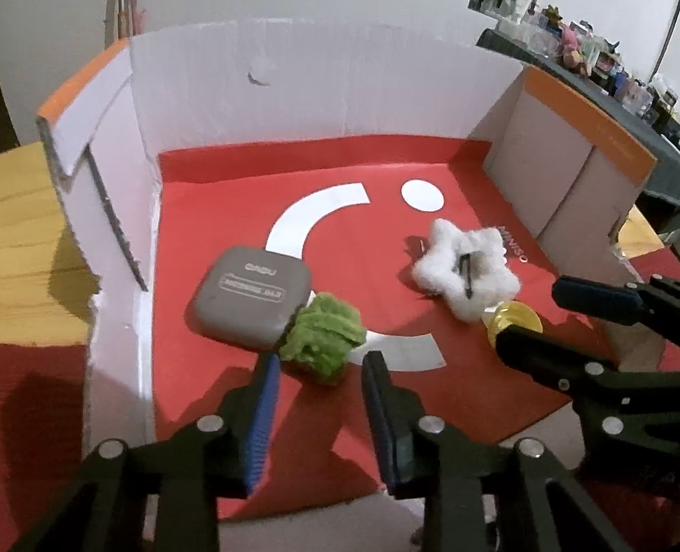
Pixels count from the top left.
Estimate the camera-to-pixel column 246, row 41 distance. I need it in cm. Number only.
15.1

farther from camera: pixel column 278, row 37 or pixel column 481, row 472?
pixel column 278, row 37

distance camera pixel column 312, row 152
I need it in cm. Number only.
21.8

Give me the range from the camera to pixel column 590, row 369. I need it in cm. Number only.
9.4

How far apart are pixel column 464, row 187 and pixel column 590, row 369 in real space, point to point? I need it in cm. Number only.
18.5

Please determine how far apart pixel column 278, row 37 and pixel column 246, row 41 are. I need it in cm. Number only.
1.8

